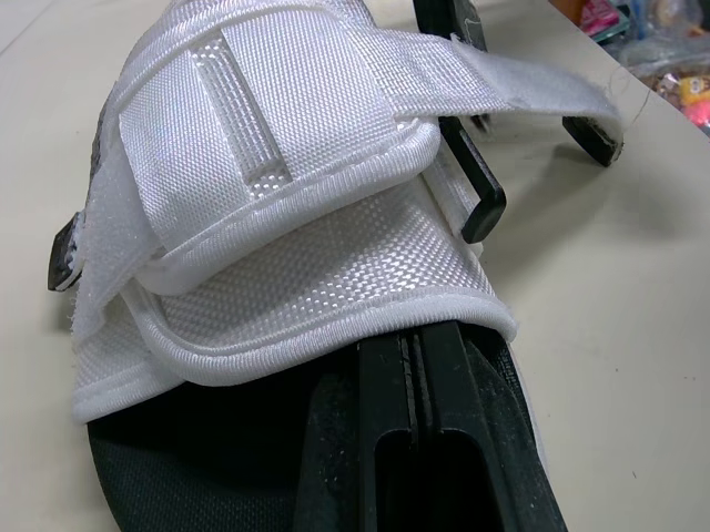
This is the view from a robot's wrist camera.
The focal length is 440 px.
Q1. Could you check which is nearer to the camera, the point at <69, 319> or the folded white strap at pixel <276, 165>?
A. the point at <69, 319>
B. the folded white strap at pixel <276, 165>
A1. B

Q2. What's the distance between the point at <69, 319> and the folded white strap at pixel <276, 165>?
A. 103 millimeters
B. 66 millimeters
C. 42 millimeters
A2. A

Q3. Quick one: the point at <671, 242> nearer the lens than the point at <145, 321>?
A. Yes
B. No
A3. B

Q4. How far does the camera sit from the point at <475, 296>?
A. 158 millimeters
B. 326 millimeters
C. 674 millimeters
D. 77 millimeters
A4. D

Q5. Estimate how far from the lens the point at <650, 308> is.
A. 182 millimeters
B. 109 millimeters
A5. B

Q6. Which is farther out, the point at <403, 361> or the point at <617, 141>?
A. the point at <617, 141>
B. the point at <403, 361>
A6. A

